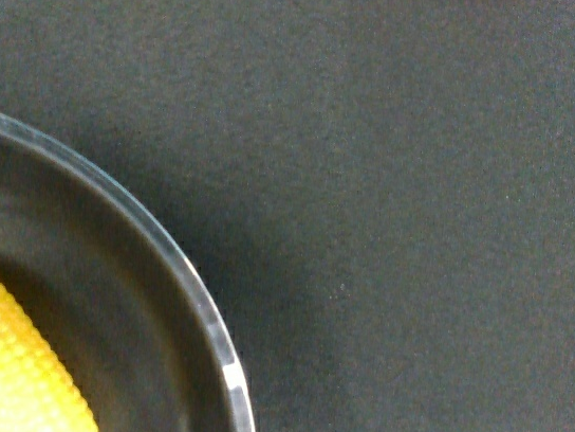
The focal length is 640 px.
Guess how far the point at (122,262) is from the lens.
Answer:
Somewhere near 21.3 cm.
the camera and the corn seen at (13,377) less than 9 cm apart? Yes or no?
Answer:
no
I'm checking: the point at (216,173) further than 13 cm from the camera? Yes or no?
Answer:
yes
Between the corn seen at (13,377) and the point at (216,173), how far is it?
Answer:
Around 9.2 cm, point to point.
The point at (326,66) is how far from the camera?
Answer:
The point at (326,66) sits about 22.6 cm away.
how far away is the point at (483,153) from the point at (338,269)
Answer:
Roughly 6.5 cm in a straight line.
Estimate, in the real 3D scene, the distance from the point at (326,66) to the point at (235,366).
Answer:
I get 10.8 cm.
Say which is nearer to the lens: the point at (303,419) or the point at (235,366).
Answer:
The point at (235,366), by the look of it.
